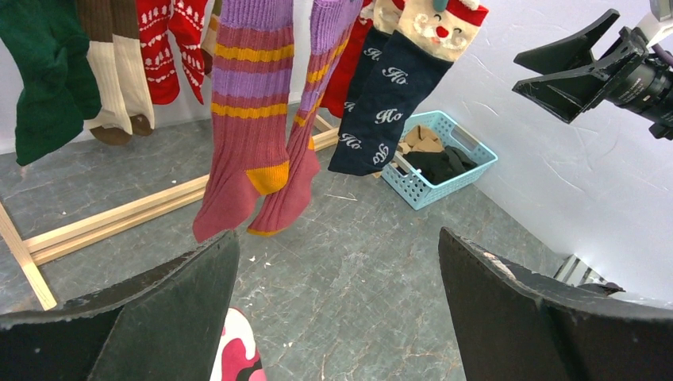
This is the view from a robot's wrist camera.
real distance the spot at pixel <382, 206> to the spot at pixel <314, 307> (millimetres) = 277
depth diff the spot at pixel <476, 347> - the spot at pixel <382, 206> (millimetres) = -609
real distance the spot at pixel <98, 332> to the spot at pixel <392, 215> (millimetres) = 661
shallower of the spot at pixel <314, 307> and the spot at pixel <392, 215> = spot at pixel <314, 307>
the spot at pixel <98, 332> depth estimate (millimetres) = 62
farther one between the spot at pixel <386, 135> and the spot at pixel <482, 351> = spot at pixel <386, 135>
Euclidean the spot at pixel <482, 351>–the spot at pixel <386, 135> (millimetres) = 333
